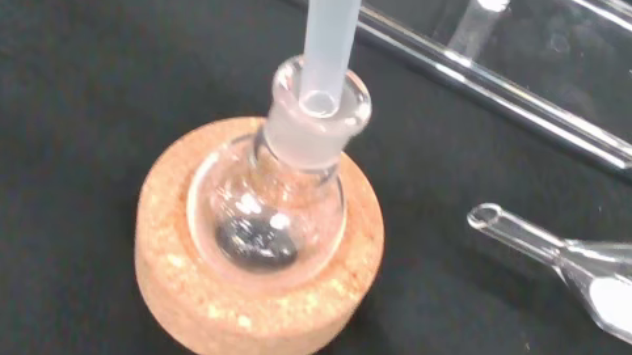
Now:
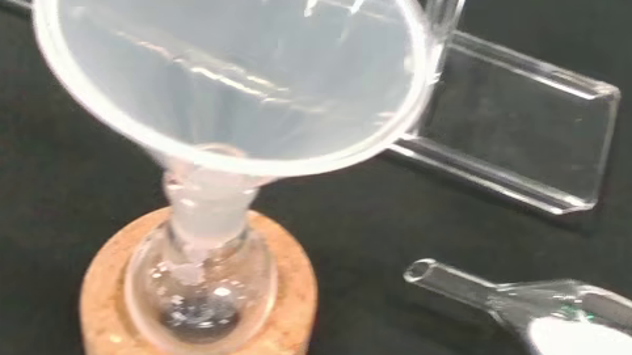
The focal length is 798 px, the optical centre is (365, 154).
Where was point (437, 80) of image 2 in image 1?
[505, 7]
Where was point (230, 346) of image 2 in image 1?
[294, 281]
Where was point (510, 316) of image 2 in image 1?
[574, 275]
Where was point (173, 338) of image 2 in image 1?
[234, 265]
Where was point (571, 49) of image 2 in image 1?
out of view
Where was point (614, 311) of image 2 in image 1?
out of view
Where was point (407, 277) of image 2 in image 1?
[470, 221]
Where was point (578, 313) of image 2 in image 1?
out of view
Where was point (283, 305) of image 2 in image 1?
[351, 243]
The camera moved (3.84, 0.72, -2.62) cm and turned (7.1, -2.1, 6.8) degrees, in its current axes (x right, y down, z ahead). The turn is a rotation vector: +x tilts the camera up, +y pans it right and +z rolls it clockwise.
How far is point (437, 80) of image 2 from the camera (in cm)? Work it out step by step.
In image 1: (505, 7)
Lens distortion: small
With the camera's turn undone = (505, 7) rotated by (-7.1, 2.1, -6.8) degrees = (520, 90)
Disparity in x = 520 − 437 = 83 px
Pixels from centre = 520 − 365 = 155 px
Depth = (focal length × move right − pixels from centre × move ahead) ÷ disparity = (798 × 3.84 − 155 × (-2.62)) ÷ 83 = (3064.32 − (-406.1)) ÷ 83 = 3470.42 ÷ 83 = 41.8 cm
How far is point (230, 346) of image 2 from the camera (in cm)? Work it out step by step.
In image 1: (294, 281)
Lens distortion: small
With the camera's turn undone = (294, 281) rotated by (-7.1, 2.1, -6.8) degrees = (344, 390)
Disparity in x = 344 − 230 = 114 px
Pixels from centre = 344 − 365 = -21 px
Depth = (focal length × move right − pixels from centre × move ahead) ÷ disparity = (798 × 3.84 − (-21) × (-2.62)) ÷ 114 = (3064.32 − 55.02) ÷ 114 = 3009.3 ÷ 114 = 26.4 cm
